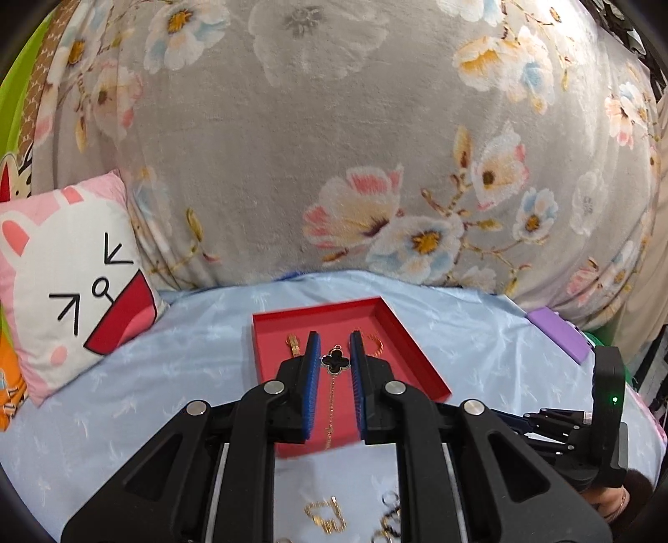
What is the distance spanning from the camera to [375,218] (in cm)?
47.9

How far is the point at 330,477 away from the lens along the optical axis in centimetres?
23.5

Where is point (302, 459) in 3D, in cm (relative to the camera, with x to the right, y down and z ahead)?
(-3.9, 23.3, 25.3)

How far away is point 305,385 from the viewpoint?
7.9cm

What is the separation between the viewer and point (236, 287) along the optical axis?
52.4 cm

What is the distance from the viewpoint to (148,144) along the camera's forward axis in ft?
1.111

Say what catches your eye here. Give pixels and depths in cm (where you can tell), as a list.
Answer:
- black clover pendant (334, 362): 12.3 cm
- floral blanket (334, 145): 38.6 cm
- purple block (557, 333)
- cat-face pillow (62, 292)
- red tray (421, 363): 36.8 cm

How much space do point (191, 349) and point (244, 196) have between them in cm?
28.3

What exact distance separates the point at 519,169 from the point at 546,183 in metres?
0.115

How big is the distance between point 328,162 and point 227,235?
0.781 ft

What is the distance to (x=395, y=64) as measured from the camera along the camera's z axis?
30.0 cm

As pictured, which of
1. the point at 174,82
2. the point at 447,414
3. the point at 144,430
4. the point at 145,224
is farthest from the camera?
the point at 145,224

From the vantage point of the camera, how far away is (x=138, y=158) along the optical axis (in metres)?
0.356

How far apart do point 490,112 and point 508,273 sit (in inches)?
17.11

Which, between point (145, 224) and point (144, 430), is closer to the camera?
point (144, 430)

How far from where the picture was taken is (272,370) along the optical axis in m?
0.375

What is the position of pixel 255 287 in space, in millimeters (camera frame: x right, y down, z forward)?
(-166, 36, 525)

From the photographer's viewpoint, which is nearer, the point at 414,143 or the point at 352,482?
the point at 352,482
